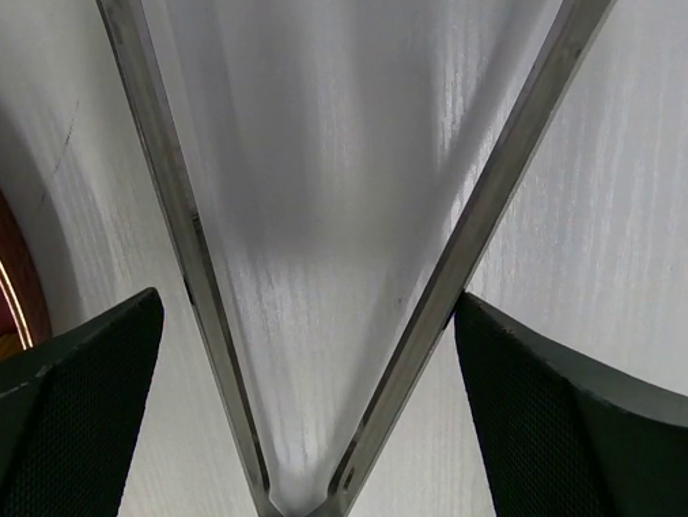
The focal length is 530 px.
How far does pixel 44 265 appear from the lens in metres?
0.16

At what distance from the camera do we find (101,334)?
10.5 centimetres

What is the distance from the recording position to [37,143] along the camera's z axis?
0.471ft

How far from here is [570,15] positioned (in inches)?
5.43

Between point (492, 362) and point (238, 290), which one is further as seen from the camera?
point (238, 290)

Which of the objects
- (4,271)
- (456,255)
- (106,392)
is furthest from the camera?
(456,255)

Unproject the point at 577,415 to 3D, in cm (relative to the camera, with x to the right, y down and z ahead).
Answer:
(3.5, 2.3, 8.2)

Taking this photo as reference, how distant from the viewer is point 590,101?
148 mm

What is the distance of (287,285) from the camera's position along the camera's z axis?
6.55 inches

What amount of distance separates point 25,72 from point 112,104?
2.4 cm

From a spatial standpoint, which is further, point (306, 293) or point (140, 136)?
point (306, 293)

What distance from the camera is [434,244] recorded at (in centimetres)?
16.3

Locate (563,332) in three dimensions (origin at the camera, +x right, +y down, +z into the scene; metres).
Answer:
(0.072, 0.024, 0.179)

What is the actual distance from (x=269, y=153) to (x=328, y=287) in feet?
0.15

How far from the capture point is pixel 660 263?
0.17 meters

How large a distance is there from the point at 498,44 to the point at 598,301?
0.09 metres

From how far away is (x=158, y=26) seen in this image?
13.3 centimetres

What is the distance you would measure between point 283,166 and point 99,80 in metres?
0.06

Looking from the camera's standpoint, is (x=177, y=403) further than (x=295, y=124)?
Yes

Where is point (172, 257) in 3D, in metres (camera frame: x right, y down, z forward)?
(-0.053, 0.000, 0.161)

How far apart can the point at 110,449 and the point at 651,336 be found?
167 mm

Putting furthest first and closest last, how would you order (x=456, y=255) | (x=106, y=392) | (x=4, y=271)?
(x=456, y=255)
(x=4, y=271)
(x=106, y=392)

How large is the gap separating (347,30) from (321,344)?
97 mm
